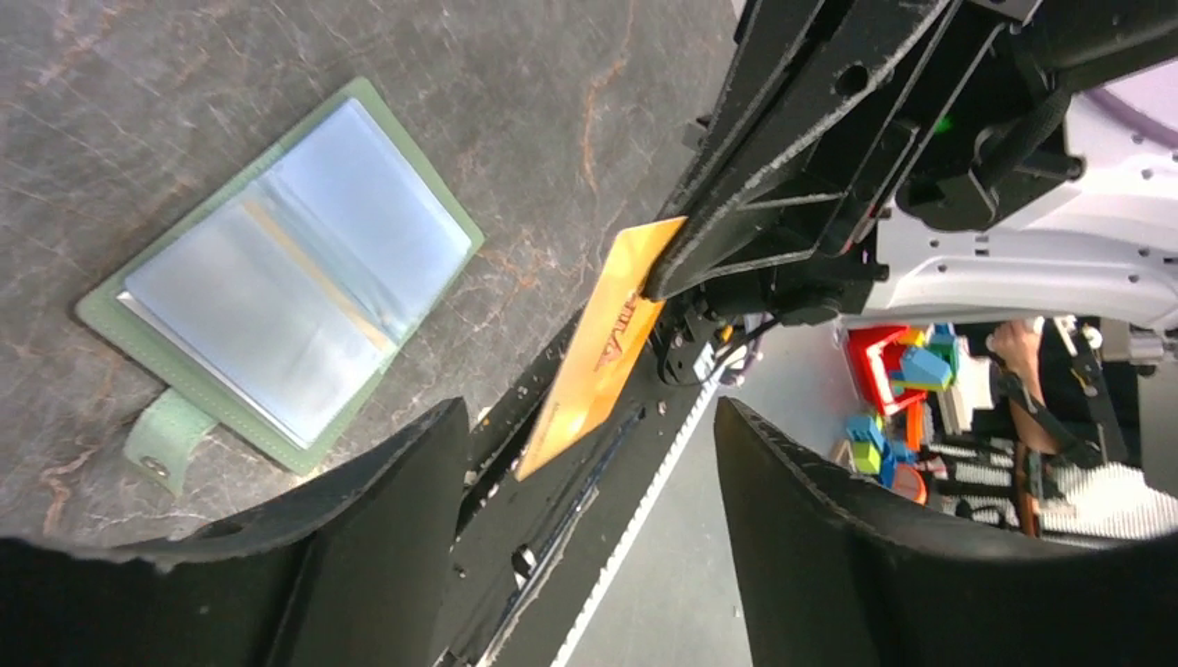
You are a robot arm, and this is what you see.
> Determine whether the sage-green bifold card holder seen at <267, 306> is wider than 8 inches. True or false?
False.
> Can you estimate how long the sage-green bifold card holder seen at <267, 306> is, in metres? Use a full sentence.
The overall length of the sage-green bifold card holder seen at <267, 306> works out to 0.170 metres.
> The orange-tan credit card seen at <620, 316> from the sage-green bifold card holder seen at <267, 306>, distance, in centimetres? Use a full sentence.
The real-world distance between the orange-tan credit card seen at <620, 316> and the sage-green bifold card holder seen at <267, 306> is approximately 16.1 centimetres.
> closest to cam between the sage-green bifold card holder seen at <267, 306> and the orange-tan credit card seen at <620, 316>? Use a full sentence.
Between the sage-green bifold card holder seen at <267, 306> and the orange-tan credit card seen at <620, 316>, the one that comes first in depth is the orange-tan credit card.
